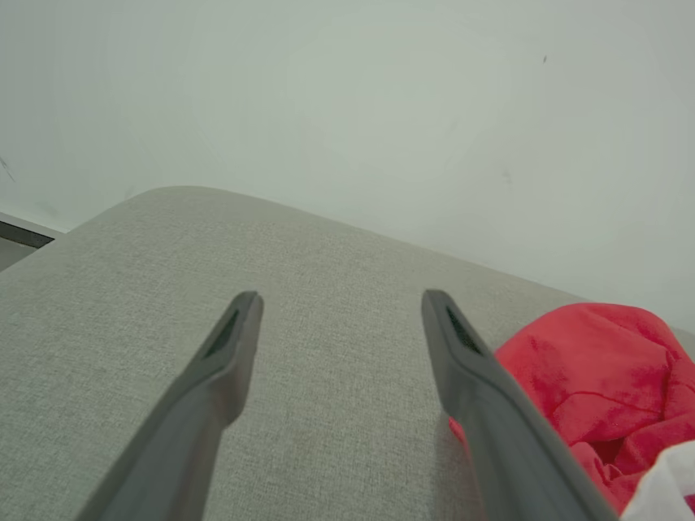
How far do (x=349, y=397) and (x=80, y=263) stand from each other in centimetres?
23.4

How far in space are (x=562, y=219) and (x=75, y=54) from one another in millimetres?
836

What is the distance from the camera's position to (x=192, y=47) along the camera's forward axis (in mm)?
603

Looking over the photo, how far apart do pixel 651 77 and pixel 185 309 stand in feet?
2.227

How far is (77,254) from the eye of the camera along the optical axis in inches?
12.18

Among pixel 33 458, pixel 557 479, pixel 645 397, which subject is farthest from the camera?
pixel 645 397

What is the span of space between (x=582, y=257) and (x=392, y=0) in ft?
1.650

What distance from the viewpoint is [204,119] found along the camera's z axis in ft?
2.124

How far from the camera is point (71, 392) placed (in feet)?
0.667

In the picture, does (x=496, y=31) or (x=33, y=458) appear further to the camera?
(x=496, y=31)

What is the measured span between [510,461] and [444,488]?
0.566 ft

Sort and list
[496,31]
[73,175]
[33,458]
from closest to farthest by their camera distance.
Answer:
[33,458] < [496,31] < [73,175]

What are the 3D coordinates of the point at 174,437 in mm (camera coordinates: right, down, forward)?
(-28, 29, 63)

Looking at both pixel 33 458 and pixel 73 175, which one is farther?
pixel 73 175

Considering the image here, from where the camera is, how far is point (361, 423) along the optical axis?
228 mm

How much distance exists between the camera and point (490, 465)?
0.066 meters

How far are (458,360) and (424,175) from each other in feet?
1.962

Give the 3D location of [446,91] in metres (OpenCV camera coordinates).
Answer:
(0.146, -0.249, 0.595)

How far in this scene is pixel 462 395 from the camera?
79 mm

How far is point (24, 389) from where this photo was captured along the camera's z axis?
0.198 meters

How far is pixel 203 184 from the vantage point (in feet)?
2.280

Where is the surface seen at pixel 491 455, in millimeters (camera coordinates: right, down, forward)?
(24, 33, 66)

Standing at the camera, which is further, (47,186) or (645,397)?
(47,186)
